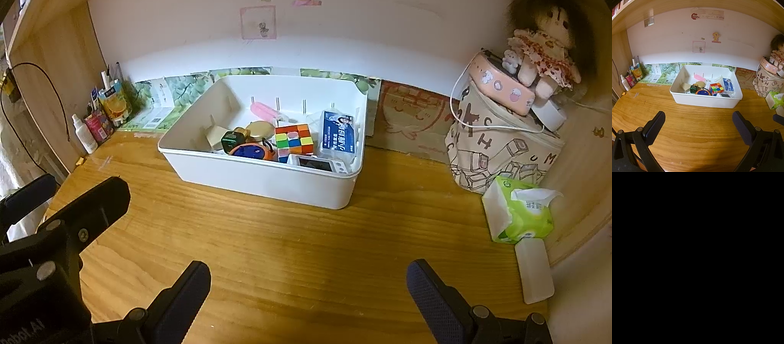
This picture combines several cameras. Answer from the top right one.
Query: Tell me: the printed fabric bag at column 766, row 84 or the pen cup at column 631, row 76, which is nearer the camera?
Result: the printed fabric bag
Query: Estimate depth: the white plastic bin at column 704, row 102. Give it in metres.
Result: 0.336 m
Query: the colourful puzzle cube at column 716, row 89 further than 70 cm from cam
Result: no
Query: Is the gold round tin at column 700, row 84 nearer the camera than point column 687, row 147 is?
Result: no
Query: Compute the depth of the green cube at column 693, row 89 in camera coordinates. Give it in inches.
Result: 16.0 in
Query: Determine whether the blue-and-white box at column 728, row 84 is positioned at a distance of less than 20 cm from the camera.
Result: no
